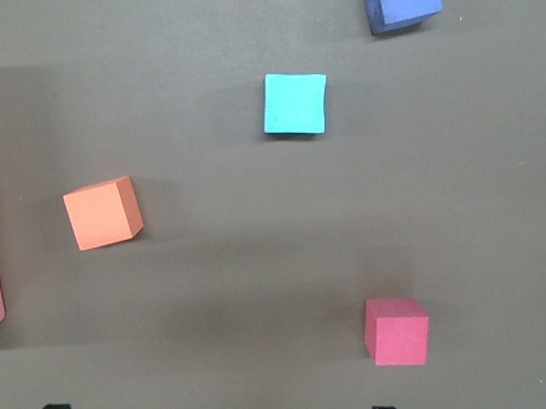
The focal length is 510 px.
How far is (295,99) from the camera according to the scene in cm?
52.2

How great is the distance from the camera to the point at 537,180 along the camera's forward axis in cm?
60.3

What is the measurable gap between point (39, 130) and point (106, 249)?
156 millimetres

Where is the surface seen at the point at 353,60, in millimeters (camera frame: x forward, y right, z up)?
(573, 89, 160)

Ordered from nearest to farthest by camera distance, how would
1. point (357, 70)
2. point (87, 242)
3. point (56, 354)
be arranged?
point (87, 242), point (357, 70), point (56, 354)

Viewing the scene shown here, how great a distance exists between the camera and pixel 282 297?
61.7 centimetres

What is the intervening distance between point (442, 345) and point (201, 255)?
323 mm

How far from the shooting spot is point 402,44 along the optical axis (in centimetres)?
57.2

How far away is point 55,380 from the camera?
62.6 centimetres

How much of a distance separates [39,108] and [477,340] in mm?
597

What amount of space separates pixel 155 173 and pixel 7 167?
17.4 centimetres

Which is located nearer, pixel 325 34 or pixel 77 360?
pixel 325 34

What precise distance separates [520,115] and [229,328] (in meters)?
0.425

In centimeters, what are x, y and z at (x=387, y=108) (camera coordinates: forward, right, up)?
(58.3, 13.0, 10.8)

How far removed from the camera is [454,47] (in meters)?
0.574

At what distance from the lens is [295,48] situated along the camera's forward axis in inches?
22.35

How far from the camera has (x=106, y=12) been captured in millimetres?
554

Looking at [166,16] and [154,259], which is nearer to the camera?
[166,16]

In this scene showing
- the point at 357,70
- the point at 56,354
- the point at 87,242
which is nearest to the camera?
the point at 87,242

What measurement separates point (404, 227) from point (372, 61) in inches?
7.68

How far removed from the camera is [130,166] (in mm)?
583

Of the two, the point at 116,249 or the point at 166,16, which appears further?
the point at 116,249

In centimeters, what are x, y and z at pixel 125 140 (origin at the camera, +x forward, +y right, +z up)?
(57.8, -16.9, 7.4)
